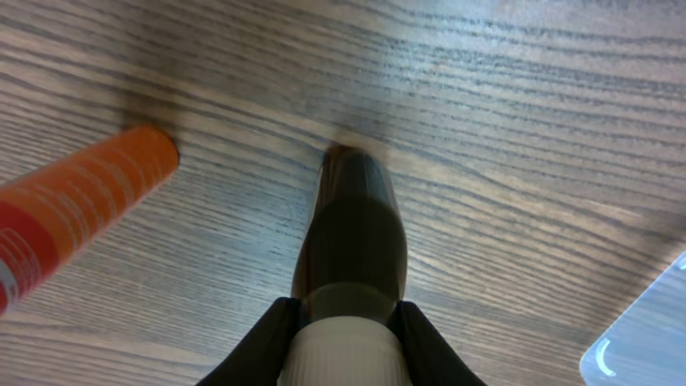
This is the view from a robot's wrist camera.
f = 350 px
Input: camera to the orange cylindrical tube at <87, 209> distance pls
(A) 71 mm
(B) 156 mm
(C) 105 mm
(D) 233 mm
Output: (C)
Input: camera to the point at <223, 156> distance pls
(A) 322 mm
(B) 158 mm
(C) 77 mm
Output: (B)
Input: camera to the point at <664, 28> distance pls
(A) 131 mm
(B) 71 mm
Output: (A)
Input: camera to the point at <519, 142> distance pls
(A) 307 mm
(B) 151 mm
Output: (B)
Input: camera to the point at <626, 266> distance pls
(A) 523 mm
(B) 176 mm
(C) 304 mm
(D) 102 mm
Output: (B)
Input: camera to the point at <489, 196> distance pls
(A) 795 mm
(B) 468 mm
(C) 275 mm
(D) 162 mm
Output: (D)
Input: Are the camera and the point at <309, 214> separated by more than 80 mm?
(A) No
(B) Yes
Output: (B)
